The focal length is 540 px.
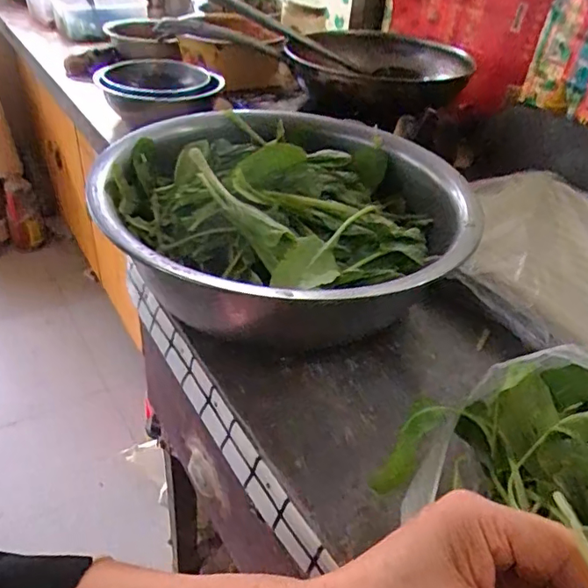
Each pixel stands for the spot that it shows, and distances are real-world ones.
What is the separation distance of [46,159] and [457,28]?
152.2 centimetres

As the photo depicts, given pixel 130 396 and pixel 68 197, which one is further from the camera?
pixel 68 197

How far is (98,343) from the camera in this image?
1.724 metres

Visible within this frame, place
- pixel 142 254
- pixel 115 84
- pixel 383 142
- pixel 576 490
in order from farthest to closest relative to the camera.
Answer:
pixel 115 84
pixel 383 142
pixel 142 254
pixel 576 490

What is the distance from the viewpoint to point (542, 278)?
0.554 m

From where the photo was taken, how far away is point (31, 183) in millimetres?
2122

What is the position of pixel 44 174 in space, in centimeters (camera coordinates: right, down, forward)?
(-95.5, -45.8, 204.7)

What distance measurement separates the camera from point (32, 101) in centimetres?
171.5

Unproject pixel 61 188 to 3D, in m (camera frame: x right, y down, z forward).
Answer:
(-0.895, -0.408, 2.064)

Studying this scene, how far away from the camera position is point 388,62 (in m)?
1.067

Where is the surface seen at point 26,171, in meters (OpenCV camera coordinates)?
(-1.021, -0.468, 2.044)

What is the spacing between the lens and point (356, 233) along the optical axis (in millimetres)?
500

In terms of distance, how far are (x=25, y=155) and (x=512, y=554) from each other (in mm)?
2233

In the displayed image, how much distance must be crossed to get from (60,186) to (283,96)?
133.5 centimetres

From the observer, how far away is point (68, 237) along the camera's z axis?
2.333m

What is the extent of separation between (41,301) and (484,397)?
1865mm

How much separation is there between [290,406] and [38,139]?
5.945 ft

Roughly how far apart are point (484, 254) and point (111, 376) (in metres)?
1.368

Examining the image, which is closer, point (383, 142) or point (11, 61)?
point (383, 142)

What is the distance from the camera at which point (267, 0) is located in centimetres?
156.0

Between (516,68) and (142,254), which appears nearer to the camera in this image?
(142,254)

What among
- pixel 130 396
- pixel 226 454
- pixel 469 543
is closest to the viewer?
pixel 469 543

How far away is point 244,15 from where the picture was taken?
3.739 ft
